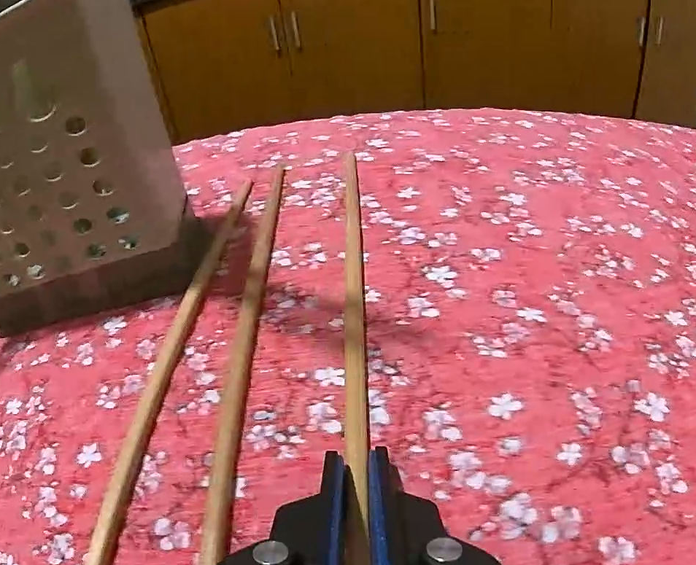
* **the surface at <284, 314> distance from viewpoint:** 17.4 cm
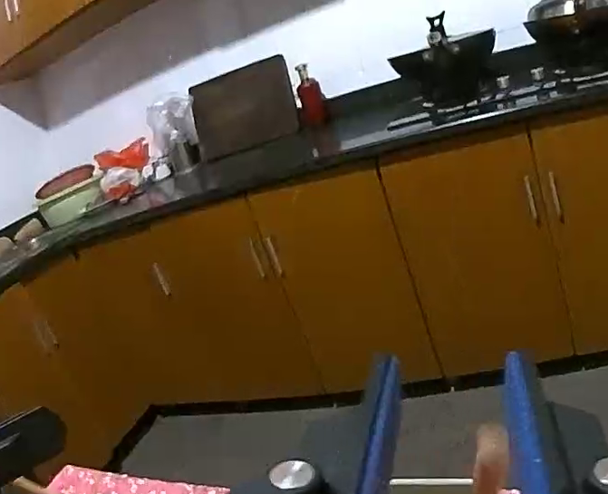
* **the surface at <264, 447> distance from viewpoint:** 166.1 cm
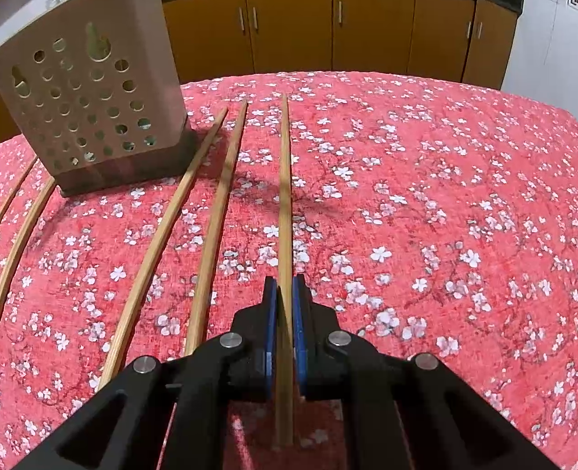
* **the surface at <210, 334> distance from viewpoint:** 11.9 cm
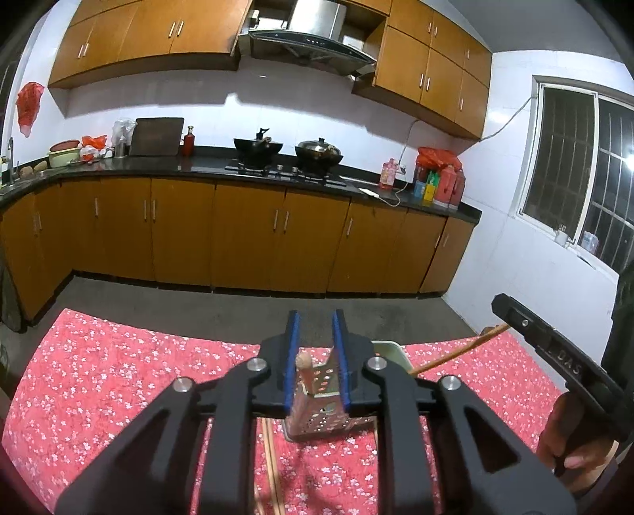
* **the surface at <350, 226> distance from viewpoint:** 143.4 cm
